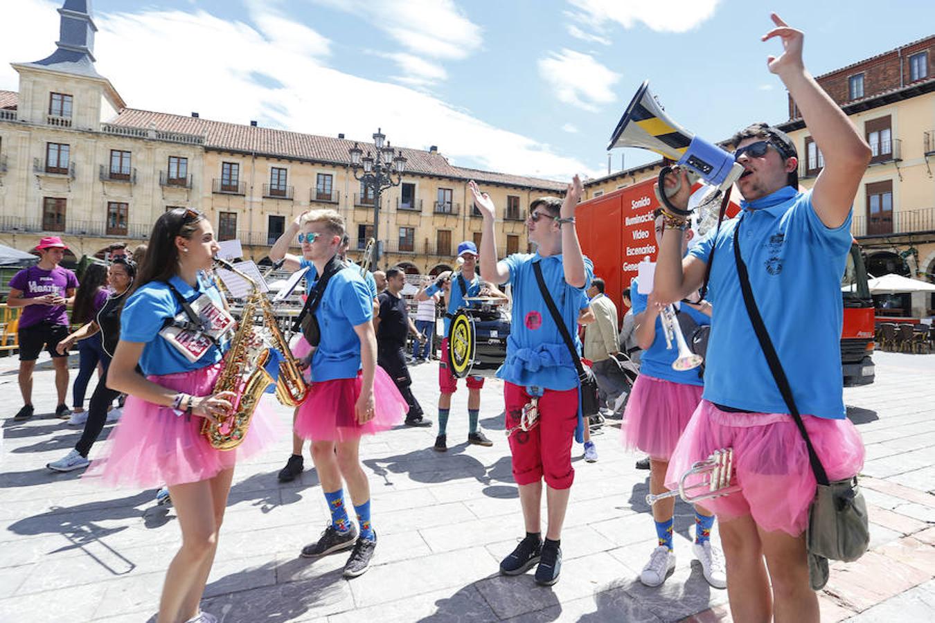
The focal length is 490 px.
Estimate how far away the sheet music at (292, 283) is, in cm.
303.9
